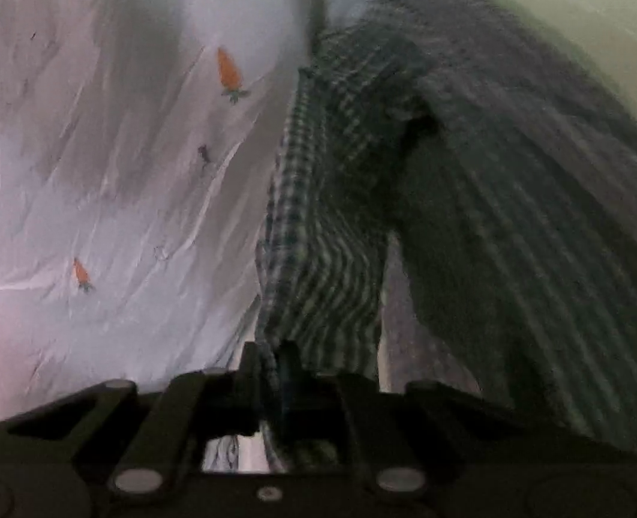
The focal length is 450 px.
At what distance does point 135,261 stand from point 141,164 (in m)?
0.17

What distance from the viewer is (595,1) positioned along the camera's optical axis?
0.664 feet

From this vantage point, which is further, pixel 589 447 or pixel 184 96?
pixel 184 96

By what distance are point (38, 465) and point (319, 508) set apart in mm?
39

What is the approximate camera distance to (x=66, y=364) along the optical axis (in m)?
0.76

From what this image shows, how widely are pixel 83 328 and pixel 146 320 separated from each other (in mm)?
131

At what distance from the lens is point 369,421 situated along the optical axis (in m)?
0.07

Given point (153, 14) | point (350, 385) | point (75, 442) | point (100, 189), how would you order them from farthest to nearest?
point (100, 189), point (153, 14), point (350, 385), point (75, 442)

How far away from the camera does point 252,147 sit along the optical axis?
503 mm

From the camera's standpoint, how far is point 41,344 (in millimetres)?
731

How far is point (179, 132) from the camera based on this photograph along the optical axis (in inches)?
19.07

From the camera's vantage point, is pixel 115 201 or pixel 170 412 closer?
pixel 170 412

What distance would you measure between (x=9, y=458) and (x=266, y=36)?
438mm

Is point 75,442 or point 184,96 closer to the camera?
point 75,442

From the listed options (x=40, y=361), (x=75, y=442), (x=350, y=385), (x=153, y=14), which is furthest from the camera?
(x=40, y=361)

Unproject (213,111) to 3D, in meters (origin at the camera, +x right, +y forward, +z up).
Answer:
(-0.115, 0.468, 0.164)

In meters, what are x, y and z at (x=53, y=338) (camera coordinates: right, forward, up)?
(-0.494, 0.723, -0.156)

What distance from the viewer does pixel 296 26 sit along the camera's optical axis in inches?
15.86

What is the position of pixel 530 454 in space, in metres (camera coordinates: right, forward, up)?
(0.033, 0.059, -0.030)

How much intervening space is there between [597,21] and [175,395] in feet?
0.94

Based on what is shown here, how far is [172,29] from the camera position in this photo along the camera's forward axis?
1.292ft

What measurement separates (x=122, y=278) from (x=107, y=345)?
7.25 inches

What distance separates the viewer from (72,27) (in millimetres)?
379
